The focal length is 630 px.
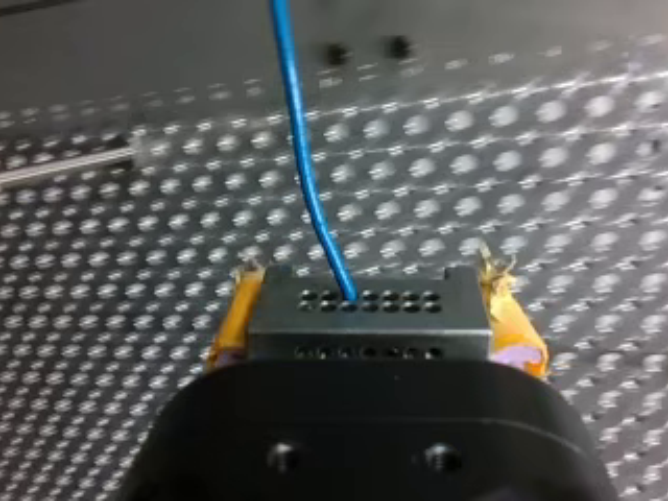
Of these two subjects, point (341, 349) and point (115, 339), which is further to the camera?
point (115, 339)

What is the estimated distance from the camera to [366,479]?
69 millimetres

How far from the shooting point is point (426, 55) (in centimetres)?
28.6

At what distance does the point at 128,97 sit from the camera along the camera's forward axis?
1.131 feet

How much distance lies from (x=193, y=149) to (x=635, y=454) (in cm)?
28.7

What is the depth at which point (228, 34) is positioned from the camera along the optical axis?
1.036 ft

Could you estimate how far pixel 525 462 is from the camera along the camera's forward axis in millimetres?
71

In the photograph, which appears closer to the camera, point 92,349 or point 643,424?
point 643,424

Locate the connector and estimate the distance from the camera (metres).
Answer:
(366, 324), 0.108 metres

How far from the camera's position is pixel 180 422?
80 mm

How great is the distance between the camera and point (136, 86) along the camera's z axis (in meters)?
0.341

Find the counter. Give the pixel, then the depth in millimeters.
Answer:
(604,209), 282 millimeters

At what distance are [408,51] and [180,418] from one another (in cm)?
24.1

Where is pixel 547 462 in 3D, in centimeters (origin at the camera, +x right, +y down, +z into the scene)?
(2.5, 2.5, 7.1)

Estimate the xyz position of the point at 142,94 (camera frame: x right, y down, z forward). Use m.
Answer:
(-0.100, -0.082, 0.341)

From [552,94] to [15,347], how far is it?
367mm

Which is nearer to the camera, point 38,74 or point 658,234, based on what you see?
point 658,234

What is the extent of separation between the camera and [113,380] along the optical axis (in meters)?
0.406

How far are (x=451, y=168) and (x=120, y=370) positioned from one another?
245mm

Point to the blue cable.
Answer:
[307,178]
